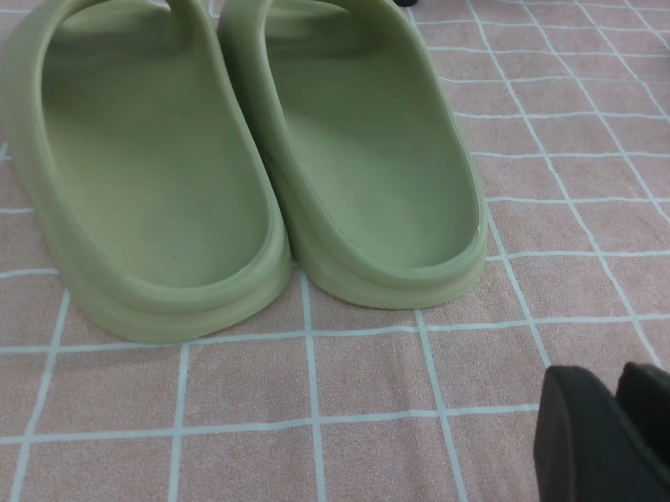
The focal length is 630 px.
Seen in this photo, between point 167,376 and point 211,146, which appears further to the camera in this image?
point 211,146

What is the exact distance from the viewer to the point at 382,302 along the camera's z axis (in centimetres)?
25.9

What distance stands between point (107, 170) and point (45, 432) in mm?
122

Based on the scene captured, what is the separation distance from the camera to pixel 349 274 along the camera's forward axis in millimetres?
253

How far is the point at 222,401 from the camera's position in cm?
23.3

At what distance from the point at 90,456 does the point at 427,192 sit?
0.582ft

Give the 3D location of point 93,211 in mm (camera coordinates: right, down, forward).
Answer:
(-99, -16, 265)

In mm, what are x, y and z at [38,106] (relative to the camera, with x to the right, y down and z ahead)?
(-120, -59, 262)

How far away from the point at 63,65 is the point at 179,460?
0.768 ft

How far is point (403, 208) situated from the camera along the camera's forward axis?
0.950 ft

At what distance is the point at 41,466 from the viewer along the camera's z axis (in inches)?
8.34

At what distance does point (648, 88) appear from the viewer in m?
0.422

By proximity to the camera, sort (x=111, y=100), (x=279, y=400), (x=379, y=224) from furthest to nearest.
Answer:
(x=111, y=100)
(x=379, y=224)
(x=279, y=400)

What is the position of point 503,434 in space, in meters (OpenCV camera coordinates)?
(0.062, 0.068, 0.230)

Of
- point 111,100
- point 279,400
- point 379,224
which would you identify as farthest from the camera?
point 111,100

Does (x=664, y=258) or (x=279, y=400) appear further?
(x=664, y=258)

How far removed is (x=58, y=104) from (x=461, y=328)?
0.227 meters

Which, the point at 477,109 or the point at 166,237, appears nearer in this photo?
the point at 166,237

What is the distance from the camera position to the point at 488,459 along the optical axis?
223 mm

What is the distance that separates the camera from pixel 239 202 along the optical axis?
0.271 m

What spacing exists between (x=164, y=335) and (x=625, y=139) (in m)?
0.291

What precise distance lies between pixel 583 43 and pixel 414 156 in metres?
0.234

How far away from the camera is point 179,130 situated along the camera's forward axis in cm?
31.3
